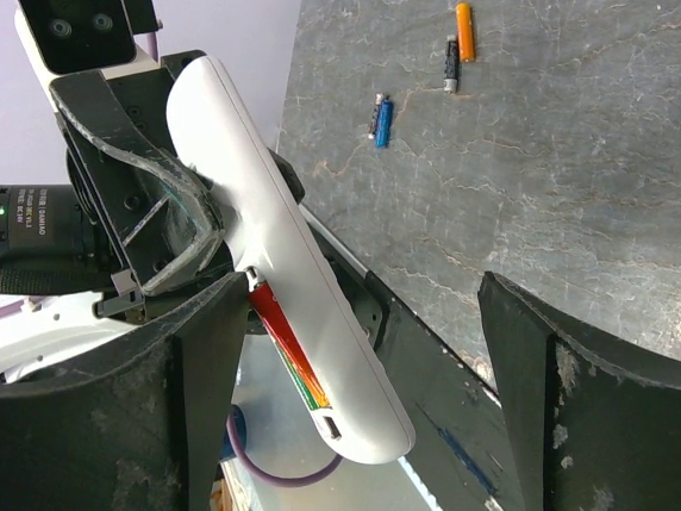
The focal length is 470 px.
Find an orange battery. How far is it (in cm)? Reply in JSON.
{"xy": [466, 47], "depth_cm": 33.8}
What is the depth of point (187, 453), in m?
0.097
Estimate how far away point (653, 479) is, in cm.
6.4
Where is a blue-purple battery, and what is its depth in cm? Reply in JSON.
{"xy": [387, 106], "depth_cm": 42.4}
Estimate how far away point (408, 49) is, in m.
0.406
